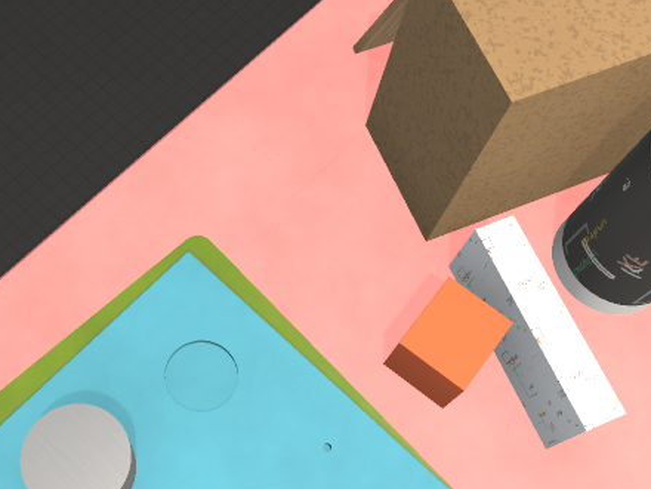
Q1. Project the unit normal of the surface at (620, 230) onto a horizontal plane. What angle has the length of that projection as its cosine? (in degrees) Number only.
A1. 0

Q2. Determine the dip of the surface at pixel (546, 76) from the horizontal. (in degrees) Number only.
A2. 0

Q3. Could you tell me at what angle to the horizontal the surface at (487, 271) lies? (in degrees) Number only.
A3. 90

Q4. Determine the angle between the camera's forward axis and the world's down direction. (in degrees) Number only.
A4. 25

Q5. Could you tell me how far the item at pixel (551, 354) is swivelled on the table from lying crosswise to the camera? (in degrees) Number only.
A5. 65

